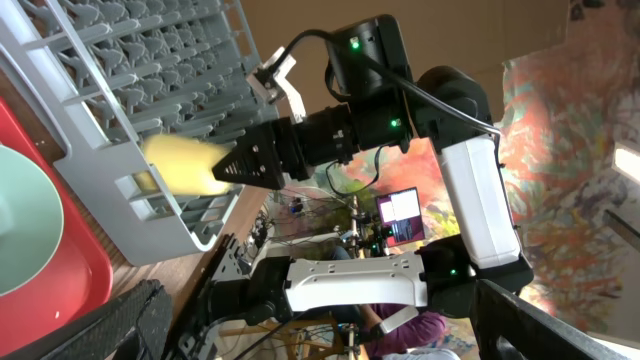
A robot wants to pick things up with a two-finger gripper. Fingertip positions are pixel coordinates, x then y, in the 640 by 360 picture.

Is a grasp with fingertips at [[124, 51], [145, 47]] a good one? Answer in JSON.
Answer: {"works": true}

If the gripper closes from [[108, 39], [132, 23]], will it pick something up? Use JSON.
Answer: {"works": false, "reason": "misses"}

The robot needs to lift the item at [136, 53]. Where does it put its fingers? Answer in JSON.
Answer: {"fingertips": [[123, 60], [144, 43]]}

